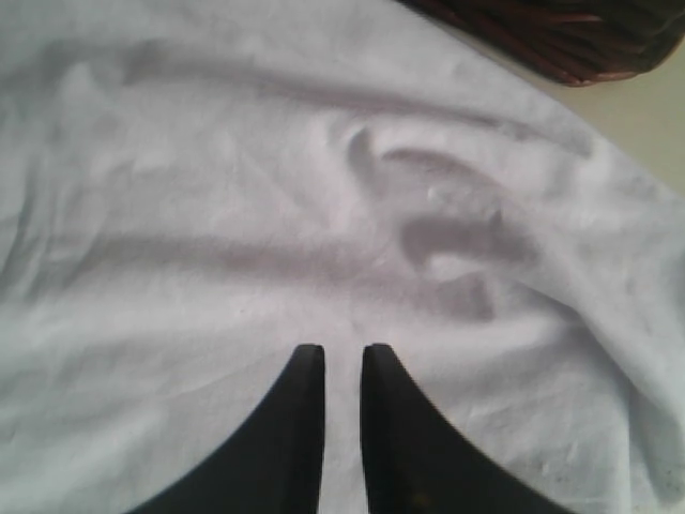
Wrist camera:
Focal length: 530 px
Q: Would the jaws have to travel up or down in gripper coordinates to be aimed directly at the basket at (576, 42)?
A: It's up.
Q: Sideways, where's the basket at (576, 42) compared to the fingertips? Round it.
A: Approximately 4 inches right.
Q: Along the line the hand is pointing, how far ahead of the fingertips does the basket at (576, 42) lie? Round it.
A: Approximately 5 inches.
